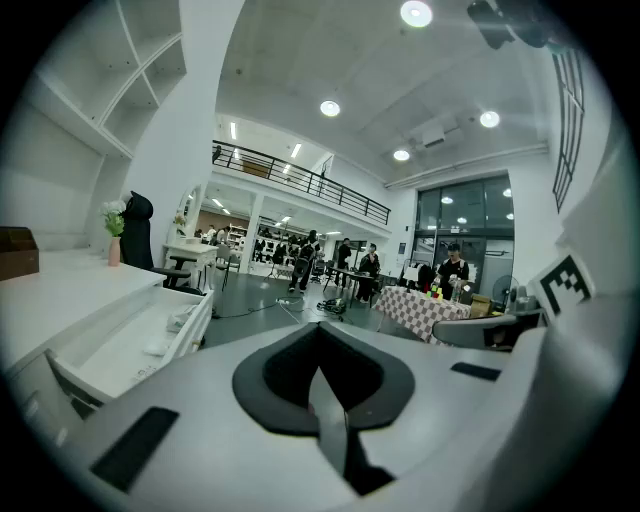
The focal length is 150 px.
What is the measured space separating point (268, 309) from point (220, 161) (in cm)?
393.7

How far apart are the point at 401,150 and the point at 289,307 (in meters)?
5.315

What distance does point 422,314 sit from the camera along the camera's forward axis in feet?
4.905

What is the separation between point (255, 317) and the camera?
1.775 meters

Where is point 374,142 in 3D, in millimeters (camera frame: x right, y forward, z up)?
(1823, 4076, 3513)

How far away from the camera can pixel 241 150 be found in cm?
340.7

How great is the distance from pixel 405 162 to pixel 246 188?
525.9cm

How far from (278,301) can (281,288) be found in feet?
2.800

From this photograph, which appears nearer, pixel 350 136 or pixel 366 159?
pixel 350 136

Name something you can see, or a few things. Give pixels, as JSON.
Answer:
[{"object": "drawer", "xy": [109, 355]}]

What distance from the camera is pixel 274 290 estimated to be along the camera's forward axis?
3.103m

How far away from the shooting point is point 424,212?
187.64 inches

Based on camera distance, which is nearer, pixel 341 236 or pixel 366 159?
pixel 366 159

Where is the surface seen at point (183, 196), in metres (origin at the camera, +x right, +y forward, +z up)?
(-1.553, 1.339, 0.632)

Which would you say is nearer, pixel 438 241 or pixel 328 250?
pixel 438 241

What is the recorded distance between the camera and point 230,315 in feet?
5.340

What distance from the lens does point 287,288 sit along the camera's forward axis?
3506mm

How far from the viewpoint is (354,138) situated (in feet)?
13.399
